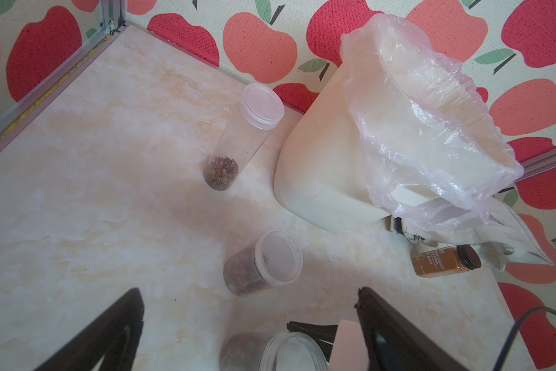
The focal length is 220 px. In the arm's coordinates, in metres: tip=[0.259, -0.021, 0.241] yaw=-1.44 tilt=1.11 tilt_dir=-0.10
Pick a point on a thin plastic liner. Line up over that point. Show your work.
Thin plastic liner: at (431, 138)
Spot straight below the gripper: (171, 318)
Error right in the image ≈ 0.182 m
Error up in the image ≈ 0.132 m
Image right, in the arm's axes = (cos(yaw), sin(yaw)) = (cos(-1.44), sin(-1.44)) = (0.130, -0.991)
Image up, in the arm's axes = (-sin(yaw), cos(yaw)) = (0.991, 0.130)
Move = error right · image right + error up · image up = 0.182 · (0.130, -0.991) + 0.132 · (0.991, 0.130) = (0.154, -0.163) m
Target = tip + move = (0.259, -0.021) + (0.154, -0.163) = (0.413, -0.184) m
Length of the move = √(0.154² + (-0.163)²) = 0.224 m
Lined up before moving (within 0.02 m)? 0.224 ≥ 0.02, so no
